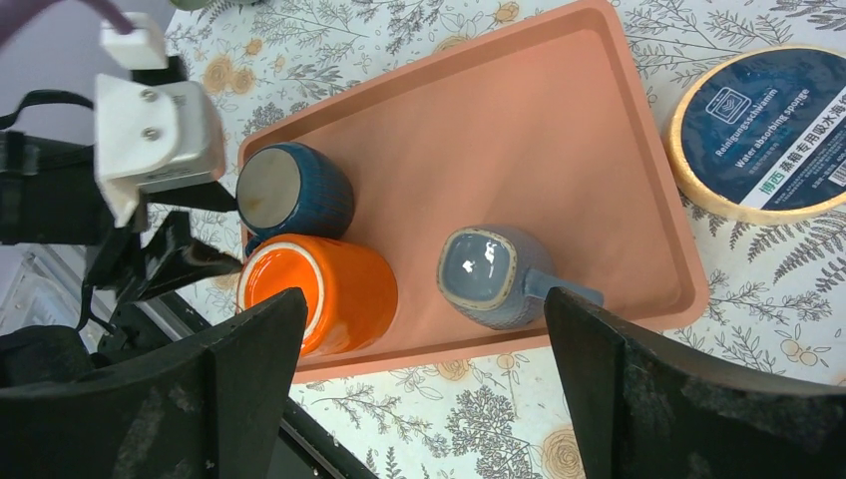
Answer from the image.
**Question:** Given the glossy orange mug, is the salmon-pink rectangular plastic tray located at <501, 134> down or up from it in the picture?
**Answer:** up

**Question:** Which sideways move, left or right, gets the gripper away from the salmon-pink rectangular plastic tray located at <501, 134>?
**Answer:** left

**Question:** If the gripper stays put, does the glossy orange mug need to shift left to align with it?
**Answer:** no

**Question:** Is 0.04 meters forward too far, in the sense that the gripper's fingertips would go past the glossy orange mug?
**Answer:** no

